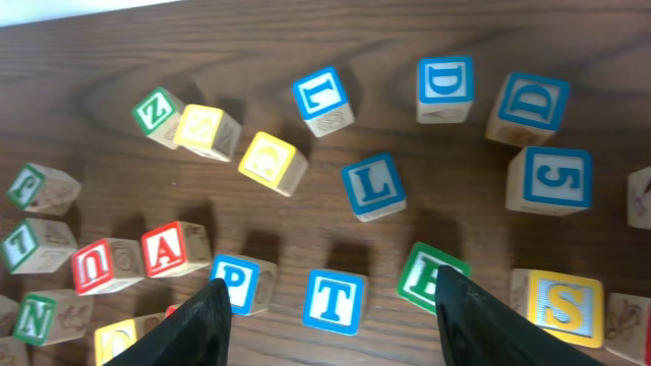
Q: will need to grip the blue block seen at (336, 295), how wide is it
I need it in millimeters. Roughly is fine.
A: To fit around the blue block seen at (336, 295), the fingers should spread 31 millimetres.
